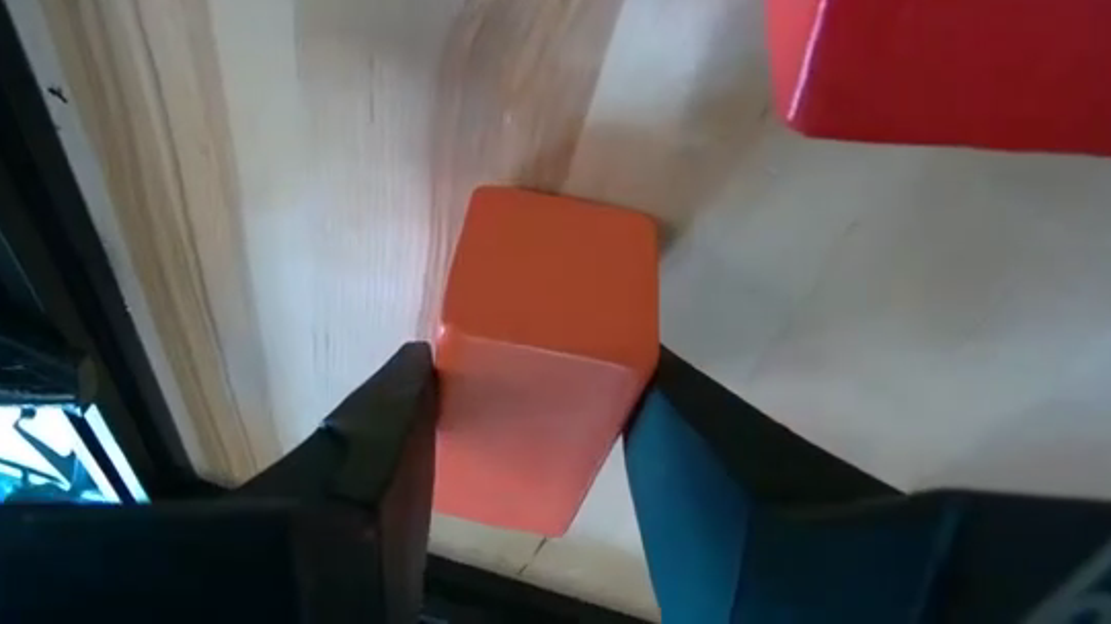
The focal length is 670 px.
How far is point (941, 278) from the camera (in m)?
0.097
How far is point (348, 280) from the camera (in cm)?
13.5
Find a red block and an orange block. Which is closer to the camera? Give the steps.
Red block: pixel (945, 7), depth ≈ 4.7 cm
Orange block: pixel (549, 337), depth ≈ 8.7 cm
Comparison: 4.7 < 8.7
Closer: red block
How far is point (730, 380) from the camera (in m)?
0.126
